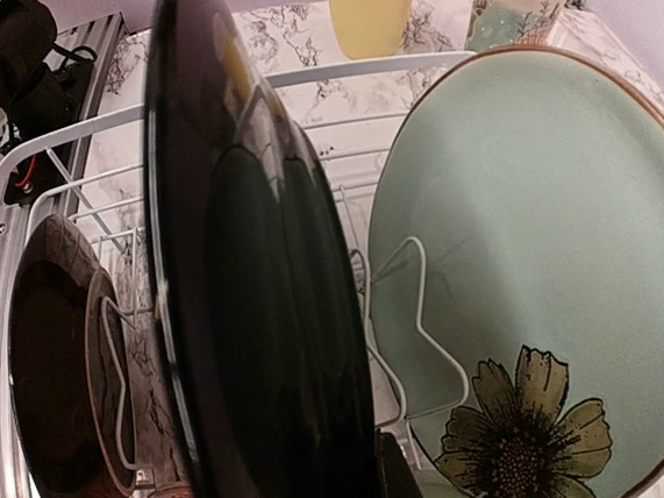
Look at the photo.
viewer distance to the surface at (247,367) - 6.1cm
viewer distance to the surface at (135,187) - 30.4cm
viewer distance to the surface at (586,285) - 11.7cm
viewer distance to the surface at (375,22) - 32.1cm
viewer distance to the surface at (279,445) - 6.4cm
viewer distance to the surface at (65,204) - 29.5cm
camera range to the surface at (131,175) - 31.0cm
